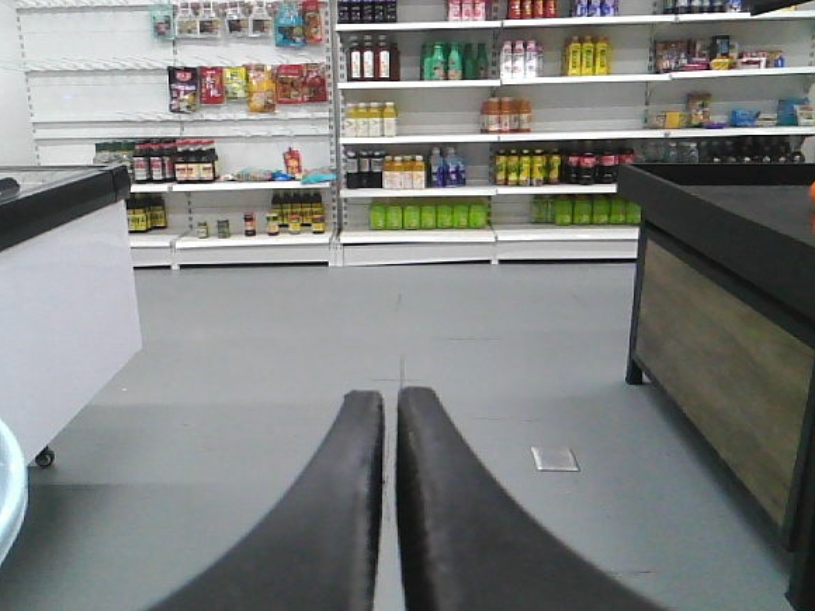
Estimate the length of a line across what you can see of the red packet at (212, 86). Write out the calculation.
True size ≈ 20.6 cm
Endpoints: (212, 68), (212, 104)
Size in the image = 104 − 68 = 36 px
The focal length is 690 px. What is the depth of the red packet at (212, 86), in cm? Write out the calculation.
Depth = focal length × true size / size in the image = 690 × 20.6 / 36 = 394.8 cm
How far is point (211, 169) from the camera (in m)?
3.970
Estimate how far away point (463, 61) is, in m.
3.915
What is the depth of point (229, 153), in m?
4.176
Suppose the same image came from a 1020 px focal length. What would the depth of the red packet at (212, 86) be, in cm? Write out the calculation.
Depth = focal length × true size / size in the image = 1020 × 20.6 / 36 = 583.7 cm
